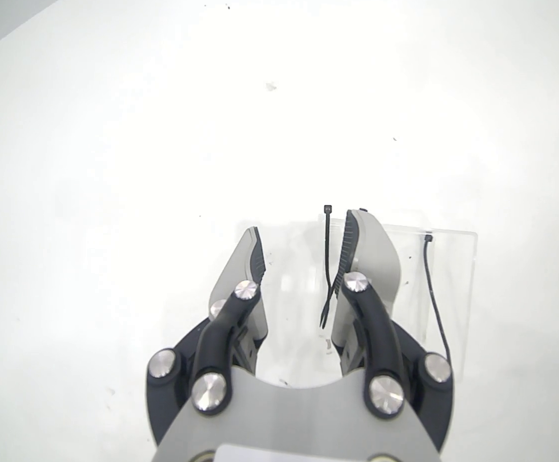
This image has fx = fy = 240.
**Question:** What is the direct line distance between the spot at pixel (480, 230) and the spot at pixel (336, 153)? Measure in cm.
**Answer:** 12.5

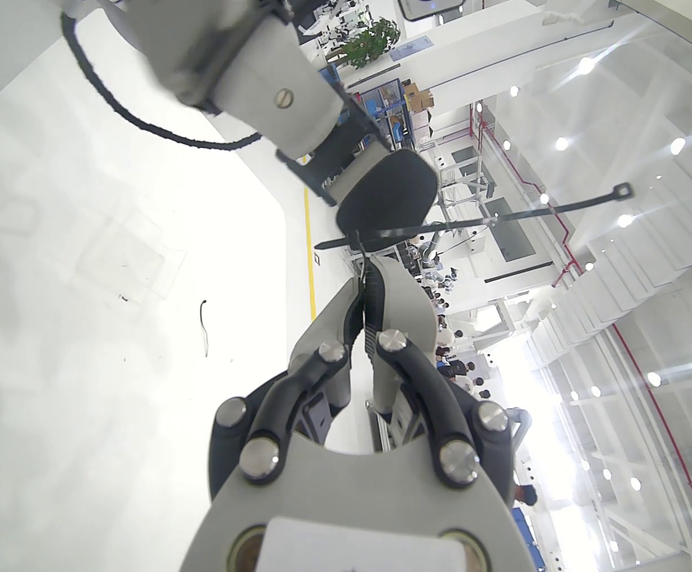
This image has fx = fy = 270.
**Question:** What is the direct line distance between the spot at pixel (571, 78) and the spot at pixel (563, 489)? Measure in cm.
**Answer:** 787.4

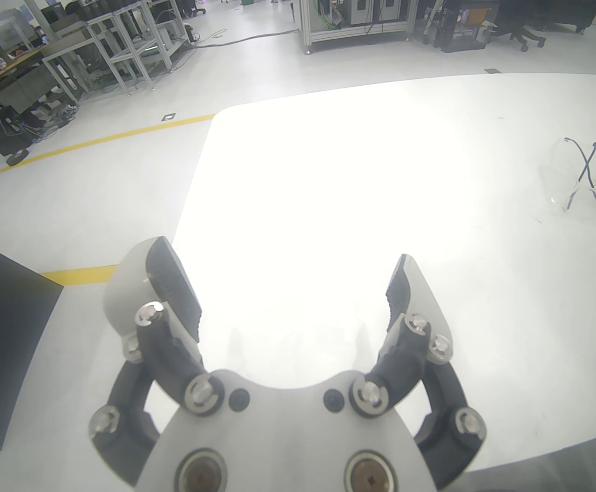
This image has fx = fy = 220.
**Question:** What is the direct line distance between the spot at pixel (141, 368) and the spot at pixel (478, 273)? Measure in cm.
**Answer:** 27.2

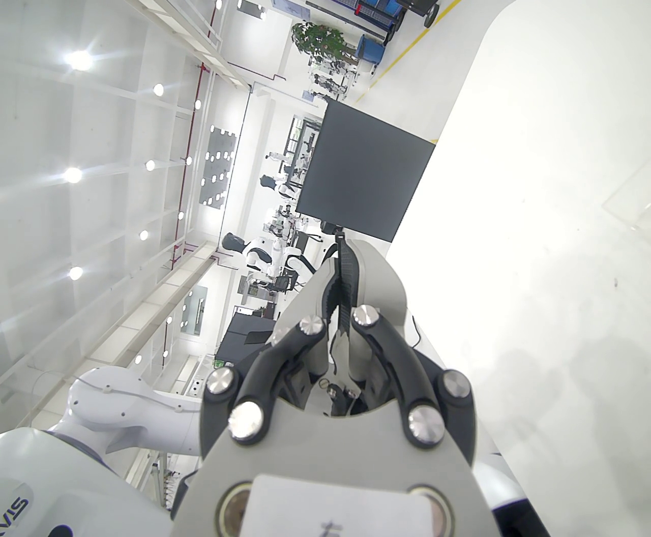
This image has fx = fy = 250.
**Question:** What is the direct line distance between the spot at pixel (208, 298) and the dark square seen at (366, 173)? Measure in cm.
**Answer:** 608.7

